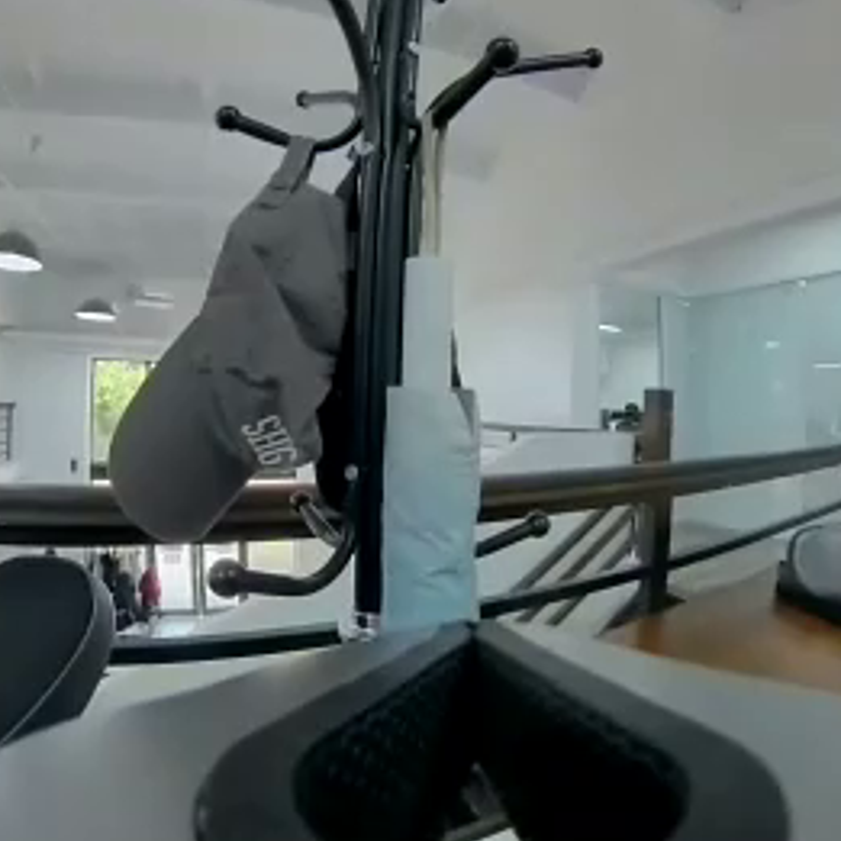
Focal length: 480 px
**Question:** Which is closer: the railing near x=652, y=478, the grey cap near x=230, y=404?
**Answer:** grey cap

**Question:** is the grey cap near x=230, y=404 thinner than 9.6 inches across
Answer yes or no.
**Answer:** yes

